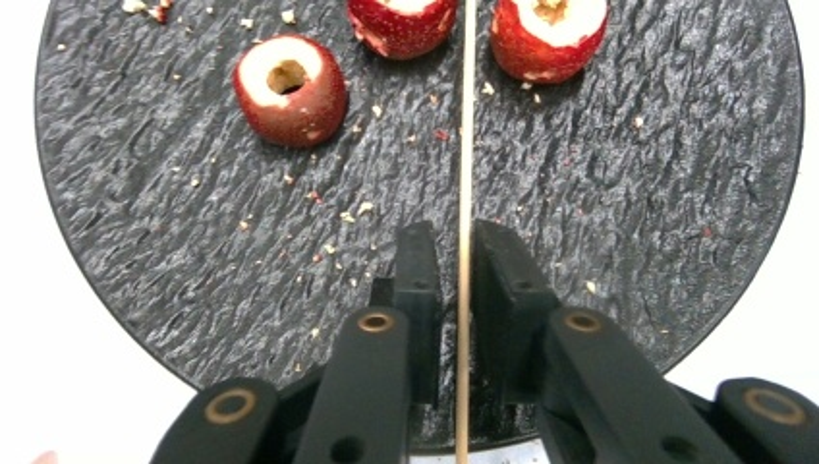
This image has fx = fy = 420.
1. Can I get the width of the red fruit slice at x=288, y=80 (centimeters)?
3
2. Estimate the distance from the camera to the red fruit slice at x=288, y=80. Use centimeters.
11
